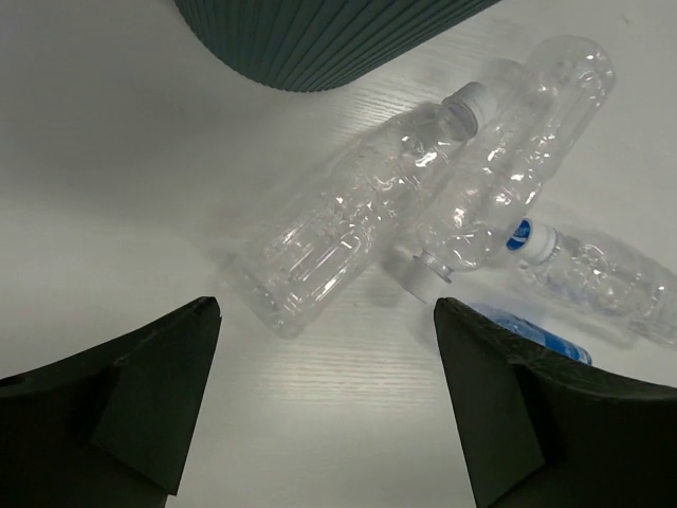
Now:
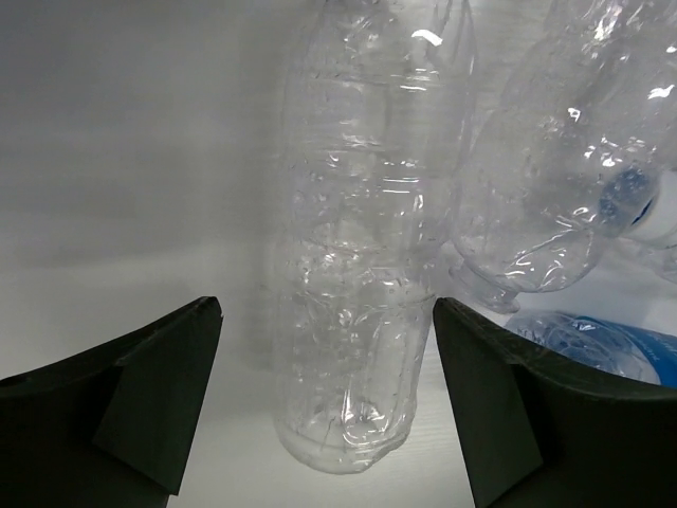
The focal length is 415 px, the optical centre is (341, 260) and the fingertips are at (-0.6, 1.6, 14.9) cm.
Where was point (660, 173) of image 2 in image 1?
[533, 216]
